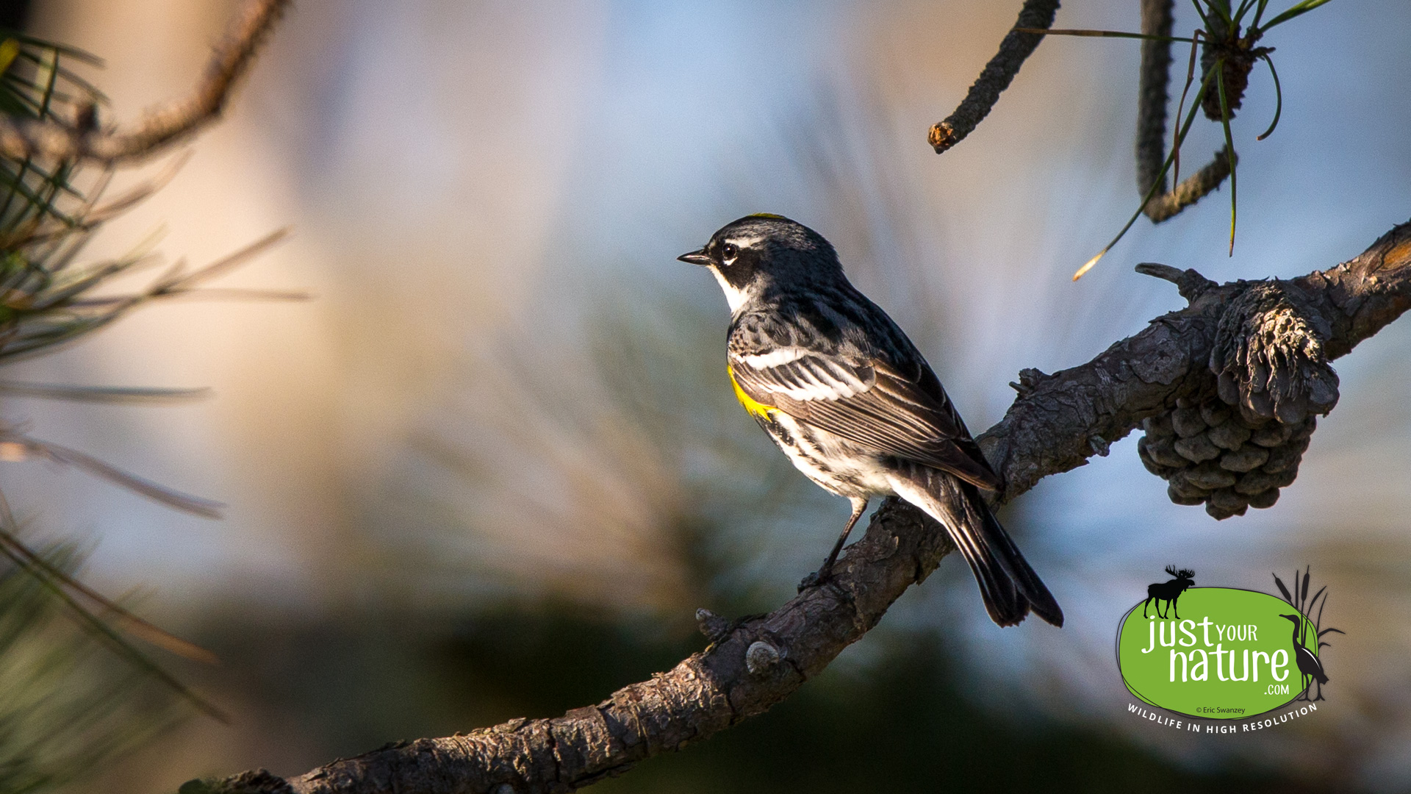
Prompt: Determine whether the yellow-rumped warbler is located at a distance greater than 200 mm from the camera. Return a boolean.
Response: true

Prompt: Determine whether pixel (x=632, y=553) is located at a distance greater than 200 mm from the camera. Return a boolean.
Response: true

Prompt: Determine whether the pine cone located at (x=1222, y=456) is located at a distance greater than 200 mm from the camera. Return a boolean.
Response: true

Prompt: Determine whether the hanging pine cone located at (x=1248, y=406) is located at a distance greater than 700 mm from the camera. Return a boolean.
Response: false

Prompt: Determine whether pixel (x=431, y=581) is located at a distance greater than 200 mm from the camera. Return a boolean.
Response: true

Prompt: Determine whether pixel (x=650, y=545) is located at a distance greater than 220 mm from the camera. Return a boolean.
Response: true

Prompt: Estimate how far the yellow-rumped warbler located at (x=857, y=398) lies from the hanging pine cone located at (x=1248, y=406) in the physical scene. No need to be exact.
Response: 104 mm

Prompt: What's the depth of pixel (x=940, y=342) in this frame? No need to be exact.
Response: 369 mm

